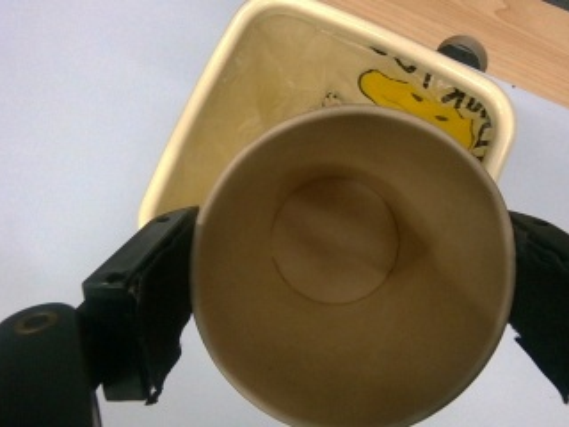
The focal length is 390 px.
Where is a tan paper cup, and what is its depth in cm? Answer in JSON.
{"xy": [354, 274], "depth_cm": 16.1}
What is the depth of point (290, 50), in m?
0.244
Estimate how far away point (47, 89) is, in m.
0.353
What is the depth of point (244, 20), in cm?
20.3
